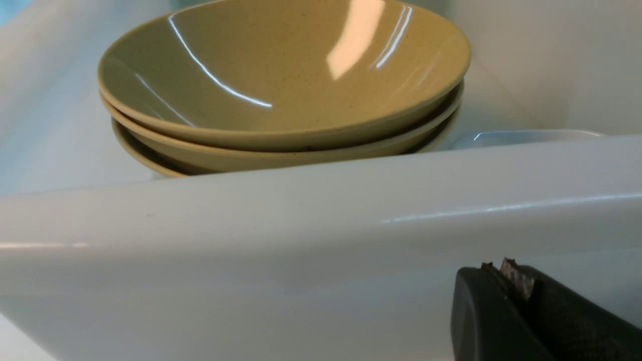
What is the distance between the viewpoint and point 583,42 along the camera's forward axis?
36.7 cm

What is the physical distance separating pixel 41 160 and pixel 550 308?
41.3 cm

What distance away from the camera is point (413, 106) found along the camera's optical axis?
0.214m

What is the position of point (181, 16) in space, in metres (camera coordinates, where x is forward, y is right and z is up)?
(0.337, -0.105, 0.126)

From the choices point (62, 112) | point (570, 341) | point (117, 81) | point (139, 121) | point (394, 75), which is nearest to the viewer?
point (570, 341)

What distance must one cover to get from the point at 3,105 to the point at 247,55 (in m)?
0.277

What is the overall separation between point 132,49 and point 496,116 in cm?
34.3

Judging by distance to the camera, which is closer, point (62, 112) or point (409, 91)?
point (409, 91)

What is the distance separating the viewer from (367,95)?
13.50 inches

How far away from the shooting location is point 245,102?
0.355 m

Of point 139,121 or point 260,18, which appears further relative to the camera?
point 260,18

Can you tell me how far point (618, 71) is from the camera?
0.333 m

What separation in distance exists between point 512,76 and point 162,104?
35.4 centimetres

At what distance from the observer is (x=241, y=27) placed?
1.189 feet

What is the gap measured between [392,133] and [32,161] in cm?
32.5

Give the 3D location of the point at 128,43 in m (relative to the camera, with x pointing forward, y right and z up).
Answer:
(0.293, -0.125, 0.092)

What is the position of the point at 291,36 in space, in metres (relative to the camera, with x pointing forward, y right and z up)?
(0.372, -0.026, 0.123)

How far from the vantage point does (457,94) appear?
257 mm

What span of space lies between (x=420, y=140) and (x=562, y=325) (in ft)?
0.528

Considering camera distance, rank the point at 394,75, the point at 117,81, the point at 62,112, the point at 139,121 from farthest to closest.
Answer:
the point at 62,112 → the point at 394,75 → the point at 117,81 → the point at 139,121

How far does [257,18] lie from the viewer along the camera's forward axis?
1.205 feet

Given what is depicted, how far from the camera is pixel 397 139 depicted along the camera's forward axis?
22.0 cm

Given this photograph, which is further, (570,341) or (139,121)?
(139,121)
